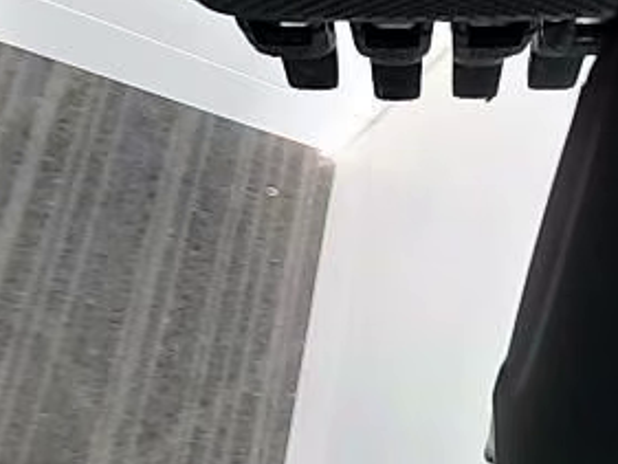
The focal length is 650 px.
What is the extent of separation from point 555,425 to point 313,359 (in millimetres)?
595

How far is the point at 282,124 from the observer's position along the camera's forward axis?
2.304 ft

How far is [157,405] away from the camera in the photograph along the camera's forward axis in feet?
2.027

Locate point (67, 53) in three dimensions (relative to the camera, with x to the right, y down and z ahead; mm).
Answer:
(-220, -166, 660)

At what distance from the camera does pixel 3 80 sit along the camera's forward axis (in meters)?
0.653

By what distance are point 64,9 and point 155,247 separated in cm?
21.7

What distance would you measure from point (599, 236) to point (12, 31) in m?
0.684

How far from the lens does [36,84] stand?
2.168ft

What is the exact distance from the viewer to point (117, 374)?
2.019 feet

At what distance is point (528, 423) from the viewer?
0.194 ft

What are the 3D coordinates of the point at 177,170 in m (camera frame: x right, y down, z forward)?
(-0.126, -0.061, 0.679)

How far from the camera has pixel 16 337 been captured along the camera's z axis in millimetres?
600

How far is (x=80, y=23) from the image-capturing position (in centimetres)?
60.7

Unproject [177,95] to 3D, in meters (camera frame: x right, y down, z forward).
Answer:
(-0.128, -0.136, 0.689)

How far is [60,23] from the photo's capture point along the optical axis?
61.3 centimetres
